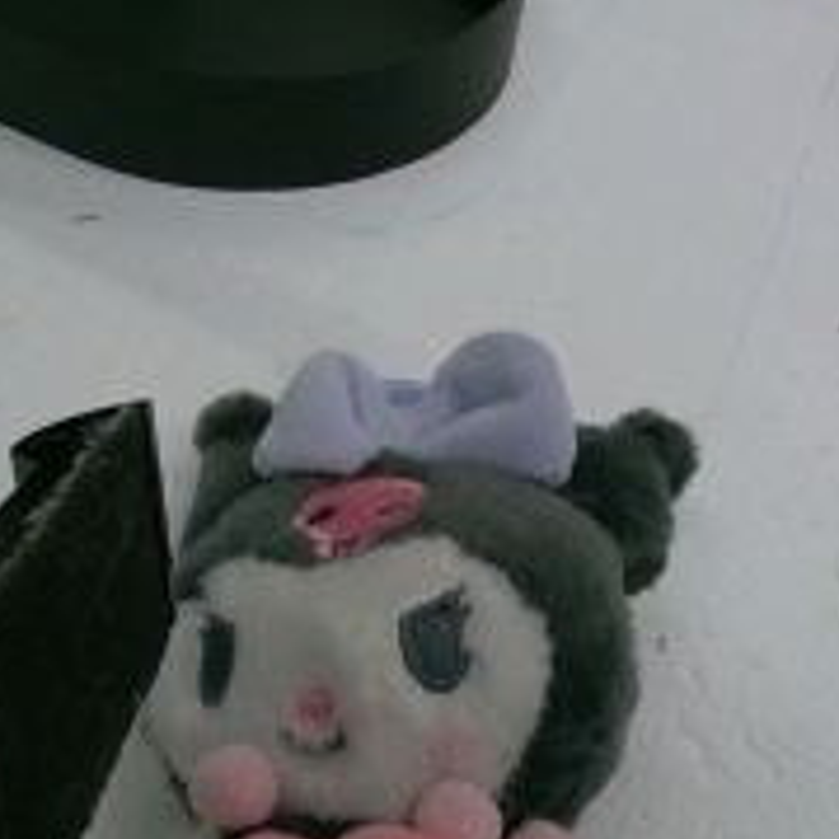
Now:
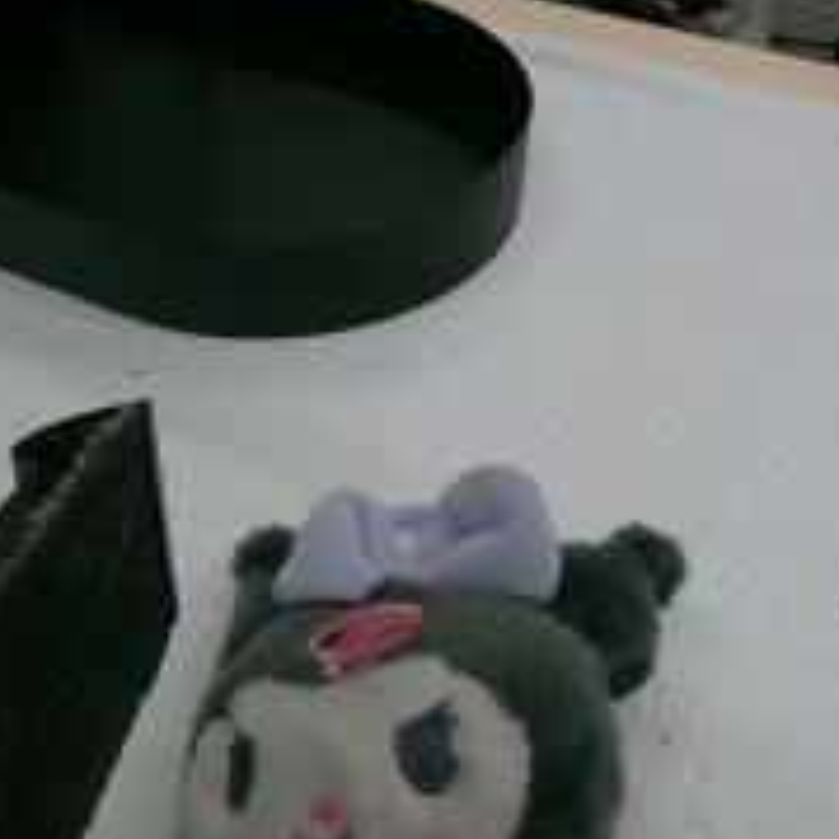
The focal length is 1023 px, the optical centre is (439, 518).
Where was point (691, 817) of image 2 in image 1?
[686, 725]
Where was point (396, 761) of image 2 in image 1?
[400, 654]
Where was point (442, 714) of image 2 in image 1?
[454, 603]
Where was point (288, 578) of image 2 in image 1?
[269, 446]
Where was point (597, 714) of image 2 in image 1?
[617, 611]
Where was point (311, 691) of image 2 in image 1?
[302, 572]
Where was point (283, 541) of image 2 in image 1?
[258, 408]
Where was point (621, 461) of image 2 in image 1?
[616, 346]
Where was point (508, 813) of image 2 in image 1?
[525, 714]
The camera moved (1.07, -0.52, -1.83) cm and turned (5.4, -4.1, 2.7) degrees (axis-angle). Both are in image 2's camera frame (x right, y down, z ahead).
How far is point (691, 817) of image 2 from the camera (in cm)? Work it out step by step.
In image 1: (686, 725)
Lens distortion: small
Without the rotation = (686, 725) rotated by (-5.4, 4.1, -2.7) degrees = (784, 819)
Shift in x = 784 - 691 = 93 px
Pixels from centre = 784 - 439 = 345 px
Depth = (focal length · move right - pixels from centre · move ahead) / shift = (1023 · 1.07 - 345 · (-1.83)) / 93 = (1094.61 - (-631.35)) / 93 = 1725.96 / 93 = 18.6 cm
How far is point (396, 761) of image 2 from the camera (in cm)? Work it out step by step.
In image 1: (400, 654)
Lens distortion: small
Without the rotation = (400, 654) rotated by (-5.4, 4.1, -2.7) degrees = (482, 754)
Shift in x = 482 - 396 = 86 px
Pixels from centre = 482 - 439 = 43 px
Depth = (focal length · move right - pixels from centre · move ahead) / shift = (1023 · 1.07 - 43 · (-1.83)) / 86 = (1094.61 - (-78.69)) / 86 = 1173.3 / 86 = 13.6 cm
